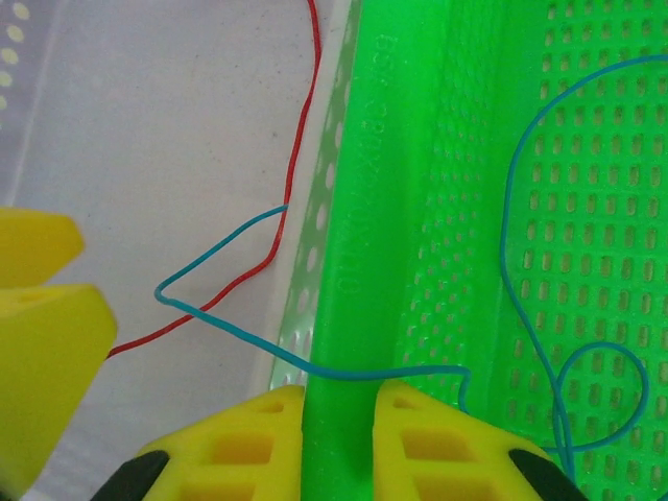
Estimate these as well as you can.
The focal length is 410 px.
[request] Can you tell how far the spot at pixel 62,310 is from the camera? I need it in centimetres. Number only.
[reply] 8.6
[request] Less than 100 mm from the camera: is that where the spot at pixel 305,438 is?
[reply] yes
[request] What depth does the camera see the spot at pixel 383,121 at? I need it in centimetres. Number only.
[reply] 8.7
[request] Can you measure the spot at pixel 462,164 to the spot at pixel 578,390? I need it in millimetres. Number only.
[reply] 91
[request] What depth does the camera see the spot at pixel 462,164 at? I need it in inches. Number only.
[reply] 5.6
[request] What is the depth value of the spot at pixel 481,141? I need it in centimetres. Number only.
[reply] 15.5
